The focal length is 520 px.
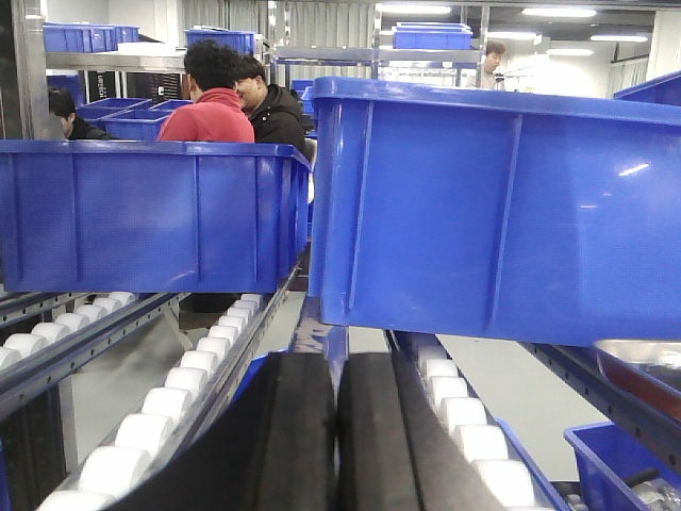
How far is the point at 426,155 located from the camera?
1.183ft

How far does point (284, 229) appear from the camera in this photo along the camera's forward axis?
65.4 cm

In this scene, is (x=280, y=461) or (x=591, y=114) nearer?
(x=280, y=461)

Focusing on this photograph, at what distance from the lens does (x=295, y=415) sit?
0.084m

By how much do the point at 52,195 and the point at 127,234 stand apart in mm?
88

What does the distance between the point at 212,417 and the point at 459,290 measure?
0.633 feet

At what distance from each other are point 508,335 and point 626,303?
85 millimetres

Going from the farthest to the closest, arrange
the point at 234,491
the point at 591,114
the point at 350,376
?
1. the point at 591,114
2. the point at 350,376
3. the point at 234,491

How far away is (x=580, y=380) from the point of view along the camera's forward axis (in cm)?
37.8

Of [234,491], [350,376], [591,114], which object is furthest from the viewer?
[591,114]

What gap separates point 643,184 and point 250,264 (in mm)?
410

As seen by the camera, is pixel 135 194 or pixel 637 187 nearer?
pixel 637 187

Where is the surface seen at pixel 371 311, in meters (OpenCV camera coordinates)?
(0.031, 0.057, 0.379)

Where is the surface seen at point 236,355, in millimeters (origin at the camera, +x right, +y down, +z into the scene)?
(-79, 106, 454)

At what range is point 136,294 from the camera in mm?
641

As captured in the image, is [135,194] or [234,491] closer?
[234,491]

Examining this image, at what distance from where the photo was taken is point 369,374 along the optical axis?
0.097 meters

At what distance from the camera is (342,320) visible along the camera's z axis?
1.248ft

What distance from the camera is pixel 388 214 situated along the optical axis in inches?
14.45

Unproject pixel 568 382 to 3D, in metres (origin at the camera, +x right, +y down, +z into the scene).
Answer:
(0.183, 0.115, 0.405)

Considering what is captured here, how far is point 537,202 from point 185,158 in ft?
1.285

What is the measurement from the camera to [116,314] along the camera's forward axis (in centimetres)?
56.5

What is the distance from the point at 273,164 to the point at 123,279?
0.222 m
